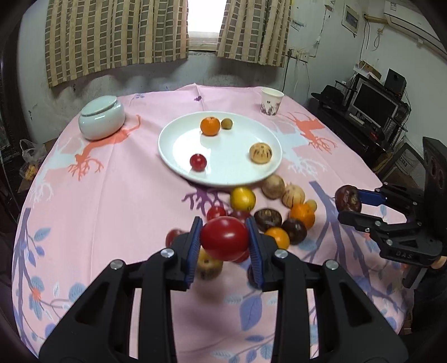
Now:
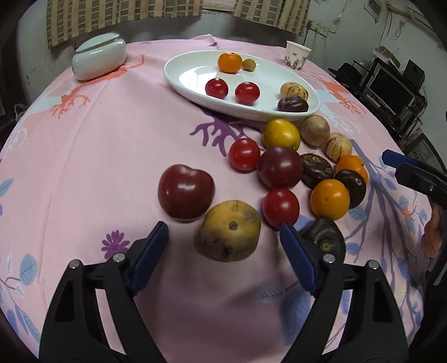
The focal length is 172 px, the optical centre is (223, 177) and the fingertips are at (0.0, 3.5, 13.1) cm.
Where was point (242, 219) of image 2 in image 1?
[211, 258]
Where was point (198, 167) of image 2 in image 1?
[188, 228]
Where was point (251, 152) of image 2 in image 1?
[219, 215]
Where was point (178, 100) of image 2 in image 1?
[171, 173]
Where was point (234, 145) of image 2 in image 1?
[209, 210]
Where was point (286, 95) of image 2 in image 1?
[253, 156]
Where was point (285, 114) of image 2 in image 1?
[248, 179]
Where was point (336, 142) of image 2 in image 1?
[289, 194]
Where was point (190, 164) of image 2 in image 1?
[183, 226]
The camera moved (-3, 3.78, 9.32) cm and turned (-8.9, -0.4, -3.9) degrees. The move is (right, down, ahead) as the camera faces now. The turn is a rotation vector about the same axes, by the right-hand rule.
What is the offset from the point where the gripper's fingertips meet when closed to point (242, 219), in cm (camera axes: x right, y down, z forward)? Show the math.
Same point in image 1: (211, 258)
Lens distortion: too large to triangulate
Estimated depth: about 10.4 cm
Right of the camera = (x - centre x) * depth / focal length = (242 - 223) * 10.4 / 172 = 1.1 cm
Down from the camera = (y - centre y) * depth / focal length = (219 - 177) * 10.4 / 172 = 2.5 cm
Offset = (right, down, depth) - fingertips = (1.1, 2.5, 10.4) - (0.0, 3.5, 13.1) = (1.1, -1.0, -2.7) cm
Is that point where the fingertips would close? maybe
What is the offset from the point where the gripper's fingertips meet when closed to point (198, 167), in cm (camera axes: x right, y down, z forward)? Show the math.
Same point in image 1: (188, 228)
Lens distortion: too large to triangulate
Estimated depth: about 15.4 cm
Right of the camera = (x - centre x) * depth / focal length = (198 - 223) * 15.4 / 172 = -2.2 cm
Down from the camera = (y - centre y) * depth / focal length = (167 - 177) * 15.4 / 172 = -0.9 cm
Offset = (right, down, depth) - fingertips = (-2.2, -0.9, 15.4) - (0.0, 3.5, 13.1) = (-2.2, -4.4, 2.3) cm
Is that point where the fingertips would close? no
